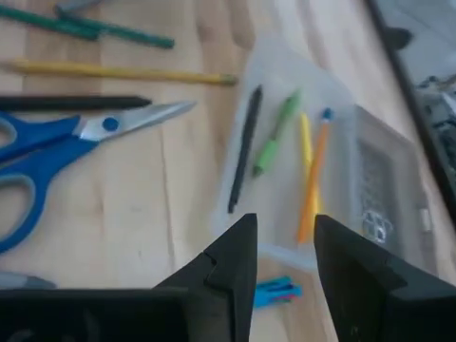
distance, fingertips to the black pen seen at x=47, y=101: 7.0 inches
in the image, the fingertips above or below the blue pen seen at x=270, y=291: above
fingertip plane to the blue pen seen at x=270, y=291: 3.5 inches
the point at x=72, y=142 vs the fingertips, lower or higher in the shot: higher
